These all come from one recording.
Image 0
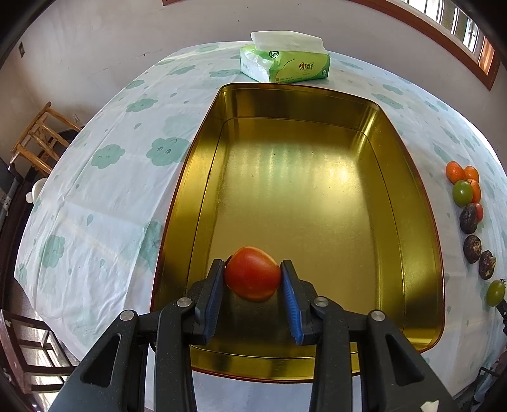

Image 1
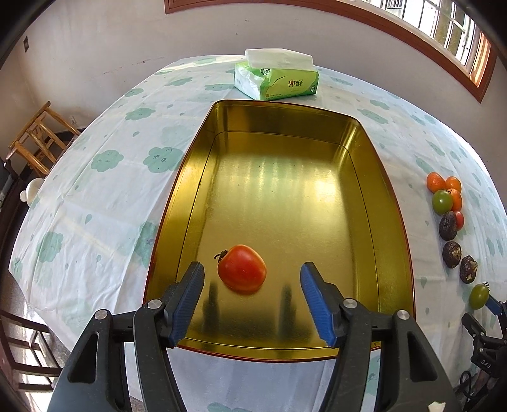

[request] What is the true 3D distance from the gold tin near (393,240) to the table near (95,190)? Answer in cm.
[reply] 33.0 centimeters
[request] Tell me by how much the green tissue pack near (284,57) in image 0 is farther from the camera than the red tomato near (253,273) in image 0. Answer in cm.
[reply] 11.0 centimeters
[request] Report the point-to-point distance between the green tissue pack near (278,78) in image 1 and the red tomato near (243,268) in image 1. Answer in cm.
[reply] 29.4 centimeters
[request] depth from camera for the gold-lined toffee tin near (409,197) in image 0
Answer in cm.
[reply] 12.7 centimeters
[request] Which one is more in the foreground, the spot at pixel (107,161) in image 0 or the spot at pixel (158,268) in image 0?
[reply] the spot at pixel (158,268) in image 0
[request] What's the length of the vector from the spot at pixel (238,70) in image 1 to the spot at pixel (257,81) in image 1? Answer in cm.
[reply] 5.9 centimeters
